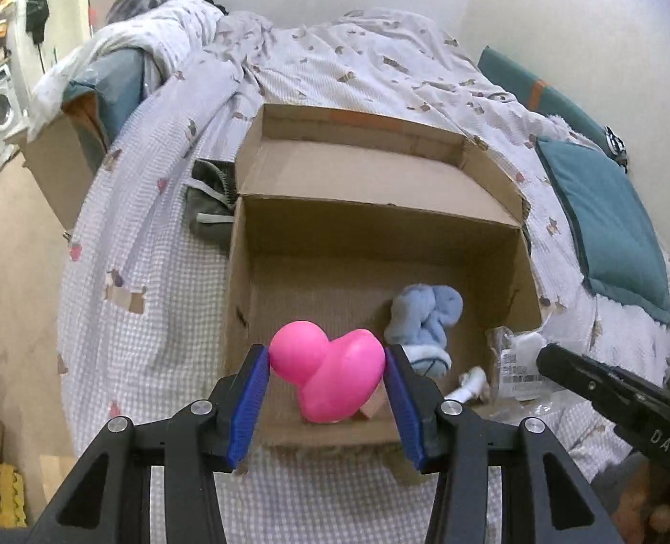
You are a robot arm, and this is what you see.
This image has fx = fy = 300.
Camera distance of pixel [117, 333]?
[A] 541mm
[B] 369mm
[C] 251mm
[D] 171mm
[C] 251mm
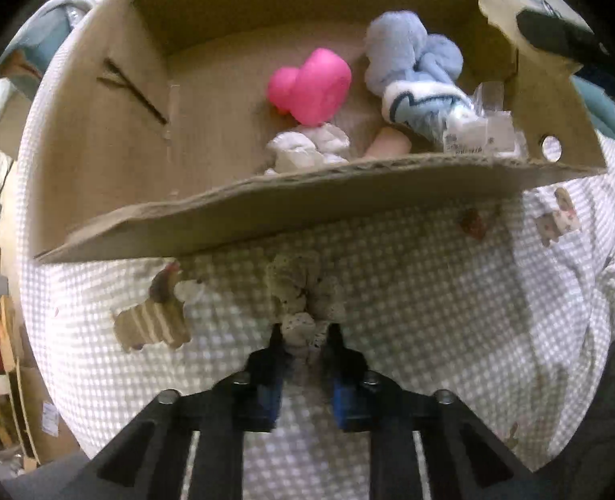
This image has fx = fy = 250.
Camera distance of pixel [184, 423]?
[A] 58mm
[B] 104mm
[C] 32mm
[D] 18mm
[A] 58mm
